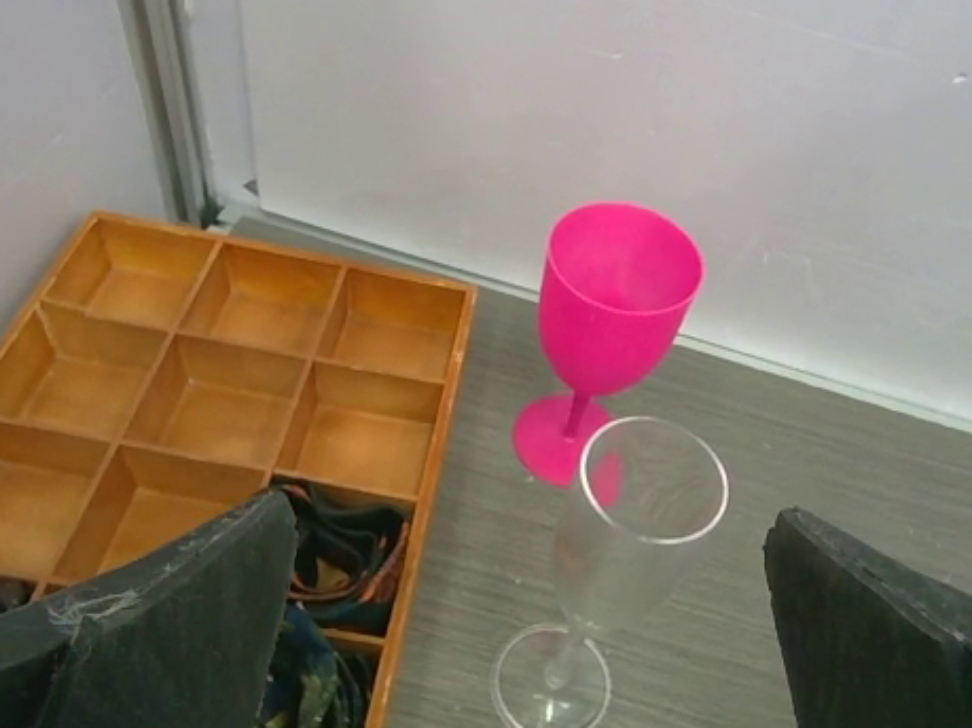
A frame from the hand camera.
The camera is 444 mm above the table.
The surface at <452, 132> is 106 mm above the table.
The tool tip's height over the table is 316 mm.
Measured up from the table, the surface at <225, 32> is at 132 mm.
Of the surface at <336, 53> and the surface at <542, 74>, the surface at <336, 53> is lower.
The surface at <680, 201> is 104 mm above the table.
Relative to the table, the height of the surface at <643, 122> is 153 mm.
